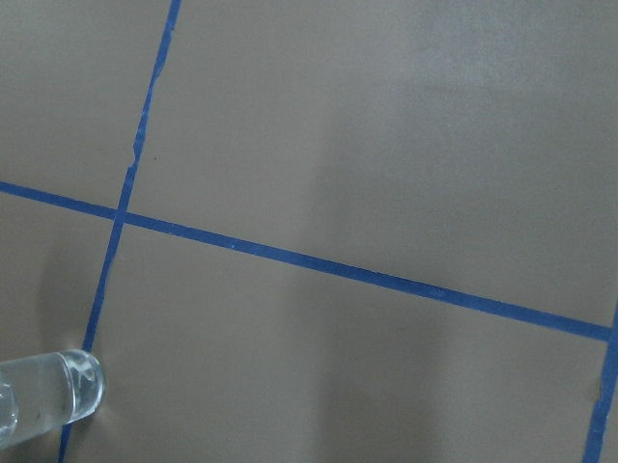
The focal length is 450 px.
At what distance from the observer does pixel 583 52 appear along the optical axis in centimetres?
32.1

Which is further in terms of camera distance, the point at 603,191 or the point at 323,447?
the point at 323,447

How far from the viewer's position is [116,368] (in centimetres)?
39.1

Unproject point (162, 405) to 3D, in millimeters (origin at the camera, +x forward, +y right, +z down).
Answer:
(377, -125, 149)

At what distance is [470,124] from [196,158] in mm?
227

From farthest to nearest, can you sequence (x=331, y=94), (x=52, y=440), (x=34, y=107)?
(x=34, y=107), (x=52, y=440), (x=331, y=94)

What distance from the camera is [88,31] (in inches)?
16.91

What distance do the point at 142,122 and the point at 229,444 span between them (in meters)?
0.289

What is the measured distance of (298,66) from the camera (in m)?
0.374

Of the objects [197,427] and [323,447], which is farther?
[197,427]

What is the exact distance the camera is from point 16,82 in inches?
17.54

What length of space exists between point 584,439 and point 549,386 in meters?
0.040

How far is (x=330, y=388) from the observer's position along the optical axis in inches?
13.57

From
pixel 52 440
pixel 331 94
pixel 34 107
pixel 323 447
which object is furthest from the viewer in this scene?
pixel 34 107

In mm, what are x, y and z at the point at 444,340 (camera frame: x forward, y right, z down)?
(328, 99, 81)

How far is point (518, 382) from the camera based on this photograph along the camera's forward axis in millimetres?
314

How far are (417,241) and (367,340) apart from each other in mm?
85

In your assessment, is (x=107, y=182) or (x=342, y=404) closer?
(x=342, y=404)

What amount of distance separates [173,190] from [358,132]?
16.9 centimetres

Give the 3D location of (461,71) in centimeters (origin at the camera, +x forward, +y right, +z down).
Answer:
(34.1, 11.5, -12.1)

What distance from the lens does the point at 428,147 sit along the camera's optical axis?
342 millimetres

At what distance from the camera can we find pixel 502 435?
314 millimetres

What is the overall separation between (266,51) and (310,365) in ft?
0.864
